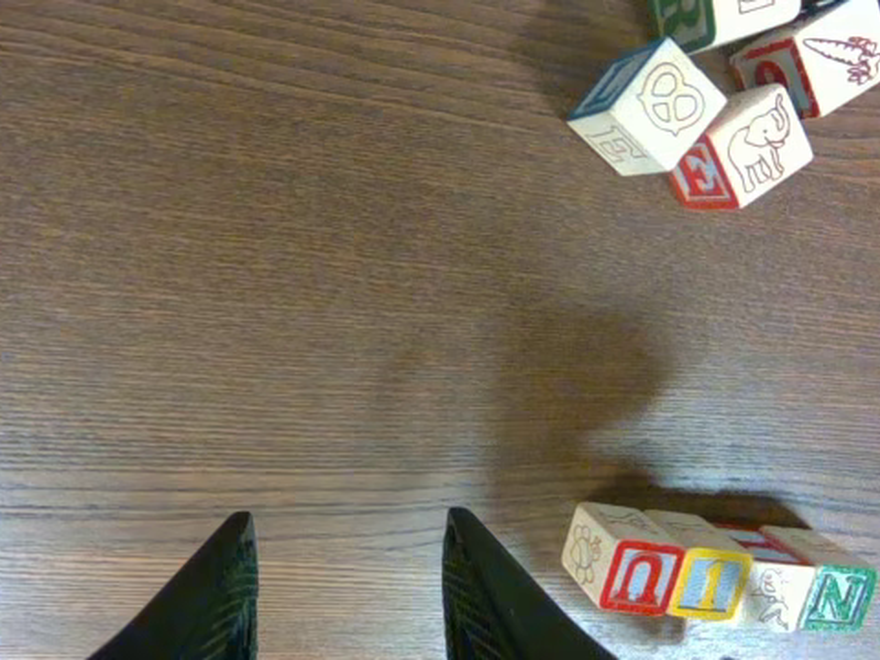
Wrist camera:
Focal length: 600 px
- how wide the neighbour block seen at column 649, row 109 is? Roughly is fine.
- 4 centimeters
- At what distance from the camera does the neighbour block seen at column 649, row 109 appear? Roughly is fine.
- That's 19 centimeters.
